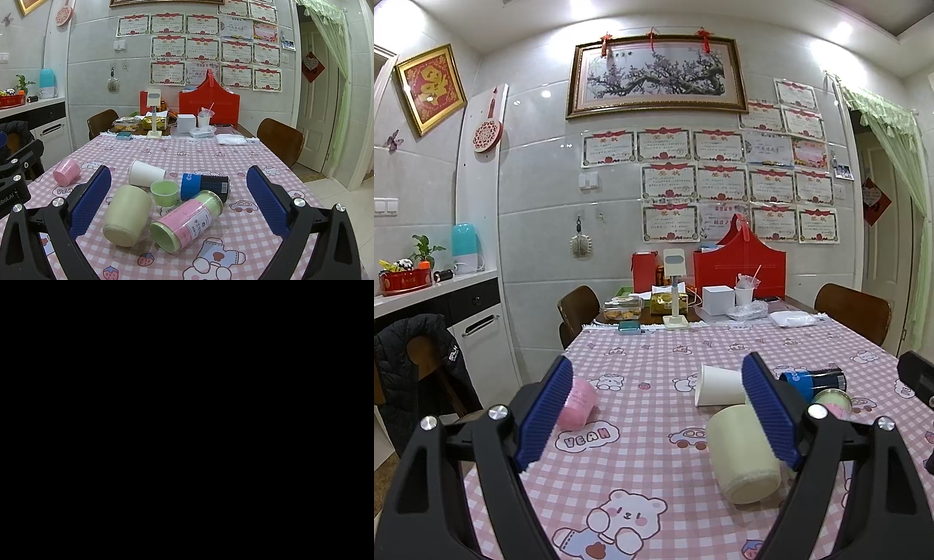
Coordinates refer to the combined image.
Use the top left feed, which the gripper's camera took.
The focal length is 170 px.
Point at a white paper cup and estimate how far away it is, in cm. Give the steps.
Pixel: (145, 177)
Opposite edges: (128, 170), (158, 180)
Size in the image = √((158 - 128)² + (180 - 170)²) = 32 px
Actual size ≈ 7.7 cm
Depth = focal length · actual size / size in the image = 170 · 7.7 / 32 = 40.9 cm
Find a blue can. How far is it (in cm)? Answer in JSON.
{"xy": [204, 186], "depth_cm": 35.1}
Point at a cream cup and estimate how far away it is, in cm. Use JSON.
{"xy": [127, 214], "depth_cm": 23.8}
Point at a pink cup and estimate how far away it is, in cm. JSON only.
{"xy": [66, 173], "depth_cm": 36.9}
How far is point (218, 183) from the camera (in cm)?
35.2
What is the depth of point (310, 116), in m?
1.755
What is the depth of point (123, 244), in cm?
21.8
